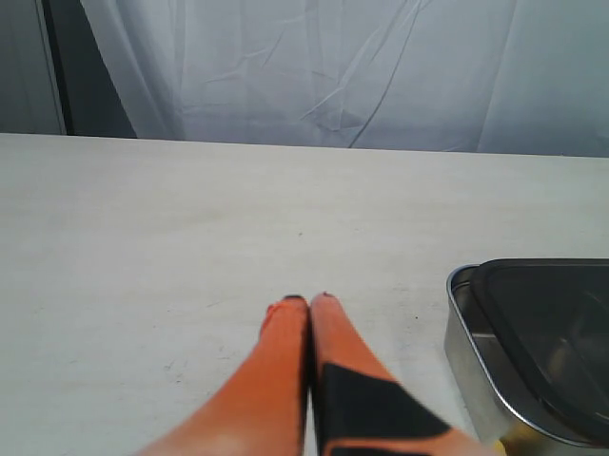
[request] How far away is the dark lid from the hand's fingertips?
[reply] roughly 30.5 cm
